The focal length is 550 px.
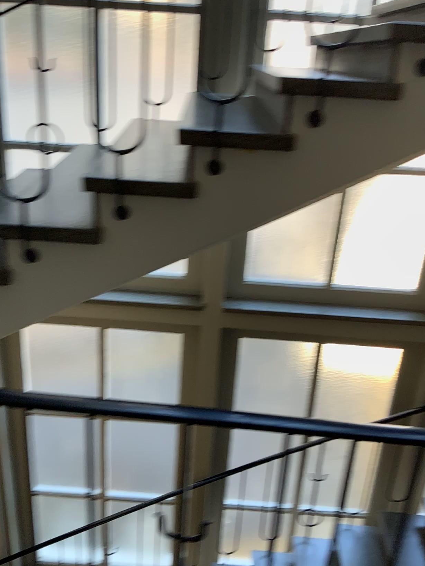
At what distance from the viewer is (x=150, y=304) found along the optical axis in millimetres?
3986

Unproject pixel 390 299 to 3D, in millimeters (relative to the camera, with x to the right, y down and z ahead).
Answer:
(1268, 115, 3964)

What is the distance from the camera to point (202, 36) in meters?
3.34

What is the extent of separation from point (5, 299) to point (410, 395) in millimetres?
3445

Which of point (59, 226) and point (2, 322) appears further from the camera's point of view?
point (2, 322)

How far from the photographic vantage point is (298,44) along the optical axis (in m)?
3.25

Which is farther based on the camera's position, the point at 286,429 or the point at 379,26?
the point at 379,26

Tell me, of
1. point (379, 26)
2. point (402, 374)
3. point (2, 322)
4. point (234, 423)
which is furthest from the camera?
point (402, 374)

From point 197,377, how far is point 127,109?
2.02 meters

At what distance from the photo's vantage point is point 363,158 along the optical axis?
170 cm

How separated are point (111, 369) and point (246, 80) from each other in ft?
8.11

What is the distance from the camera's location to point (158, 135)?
2168 mm

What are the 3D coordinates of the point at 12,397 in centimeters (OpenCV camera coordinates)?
(-50, 29, 138)

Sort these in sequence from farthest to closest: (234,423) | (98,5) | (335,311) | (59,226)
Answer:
1. (335,311)
2. (98,5)
3. (59,226)
4. (234,423)

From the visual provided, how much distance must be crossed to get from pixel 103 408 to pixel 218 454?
368cm

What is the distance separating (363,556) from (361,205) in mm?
2512

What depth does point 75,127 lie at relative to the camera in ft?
10.4

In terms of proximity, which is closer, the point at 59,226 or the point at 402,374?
the point at 59,226

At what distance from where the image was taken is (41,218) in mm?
1852

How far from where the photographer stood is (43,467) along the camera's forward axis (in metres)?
4.73

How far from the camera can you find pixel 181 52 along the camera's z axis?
11.3ft

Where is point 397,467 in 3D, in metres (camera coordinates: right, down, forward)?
(1.50, 1.50, 4.51)

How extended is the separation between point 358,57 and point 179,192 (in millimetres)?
772
